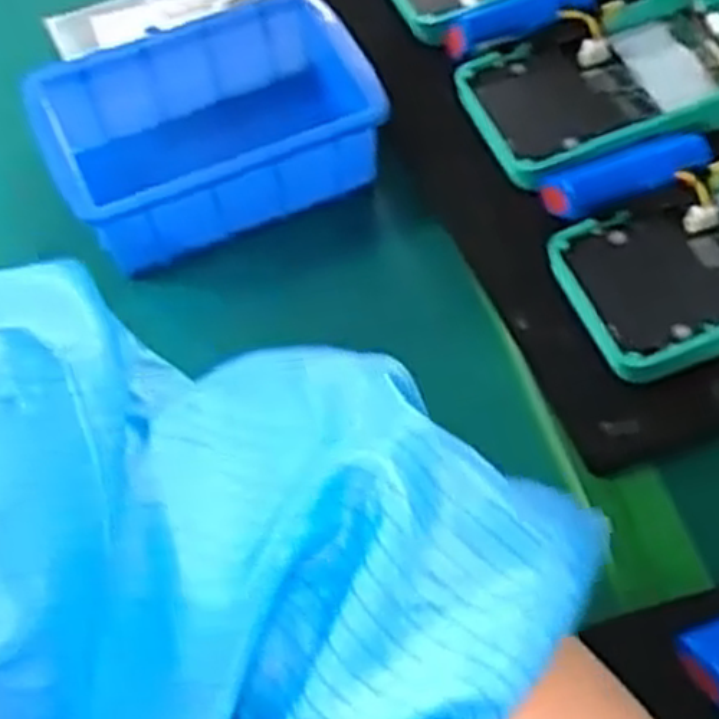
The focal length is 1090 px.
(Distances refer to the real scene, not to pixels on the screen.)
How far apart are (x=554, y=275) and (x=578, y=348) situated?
0.109 ft

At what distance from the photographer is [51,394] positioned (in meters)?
0.24

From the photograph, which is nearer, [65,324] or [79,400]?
[79,400]

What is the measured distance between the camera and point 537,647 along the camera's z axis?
233mm

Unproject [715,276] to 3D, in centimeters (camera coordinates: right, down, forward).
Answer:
(14.5, -3.4, 43.8)

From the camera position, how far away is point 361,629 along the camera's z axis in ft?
0.73

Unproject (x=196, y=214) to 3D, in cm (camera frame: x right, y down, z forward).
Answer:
(-7.0, -6.2, 47.8)

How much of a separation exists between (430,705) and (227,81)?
382 mm

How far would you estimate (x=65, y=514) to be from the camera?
0.736 ft

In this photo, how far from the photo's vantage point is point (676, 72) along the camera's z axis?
511 millimetres

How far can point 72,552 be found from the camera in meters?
0.22

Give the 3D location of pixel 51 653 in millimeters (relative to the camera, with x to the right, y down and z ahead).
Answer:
(-60, 58, 217)

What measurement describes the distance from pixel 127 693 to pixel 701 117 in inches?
14.55

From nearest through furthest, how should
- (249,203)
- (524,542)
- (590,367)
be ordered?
(524,542), (590,367), (249,203)

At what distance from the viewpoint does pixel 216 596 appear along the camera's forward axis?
0.754 ft

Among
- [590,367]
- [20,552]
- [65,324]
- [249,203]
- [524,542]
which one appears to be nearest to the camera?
[20,552]

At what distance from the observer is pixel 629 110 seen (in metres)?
0.50

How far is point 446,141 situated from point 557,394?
0.567ft

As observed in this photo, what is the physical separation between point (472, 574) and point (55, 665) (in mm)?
87

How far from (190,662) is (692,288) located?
0.920ft

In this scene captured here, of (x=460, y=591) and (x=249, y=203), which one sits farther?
(x=249, y=203)

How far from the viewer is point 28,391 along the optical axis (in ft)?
0.77
